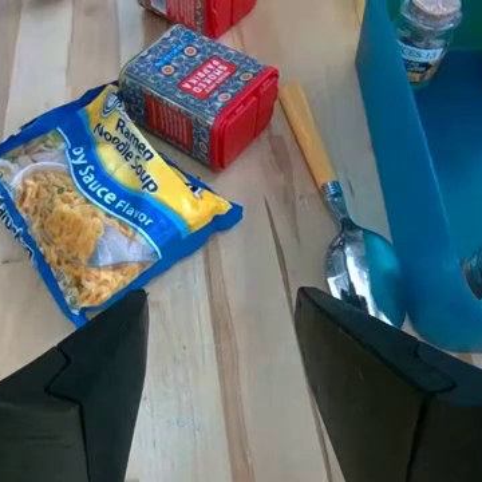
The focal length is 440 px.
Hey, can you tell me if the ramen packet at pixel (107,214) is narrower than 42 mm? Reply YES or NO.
NO

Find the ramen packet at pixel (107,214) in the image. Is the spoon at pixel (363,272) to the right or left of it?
right

